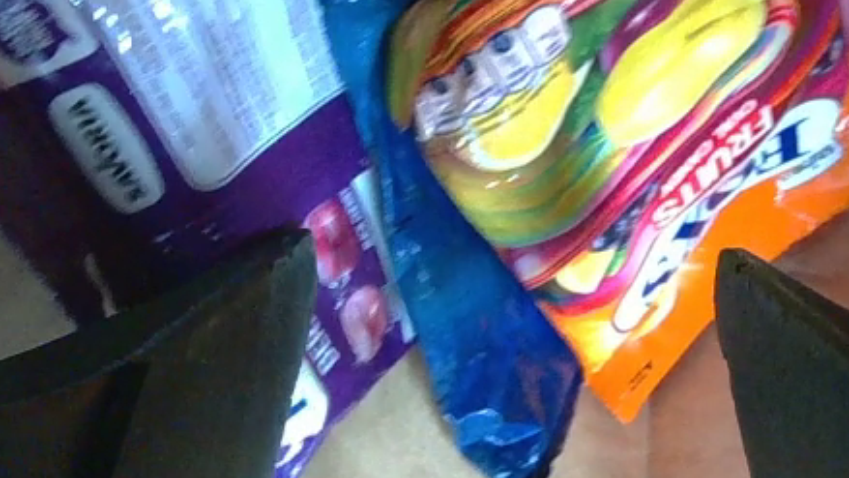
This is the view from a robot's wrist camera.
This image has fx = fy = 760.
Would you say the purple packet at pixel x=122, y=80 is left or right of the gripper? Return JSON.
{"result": "left"}
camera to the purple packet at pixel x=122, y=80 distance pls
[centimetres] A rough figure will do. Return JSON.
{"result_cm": 12}
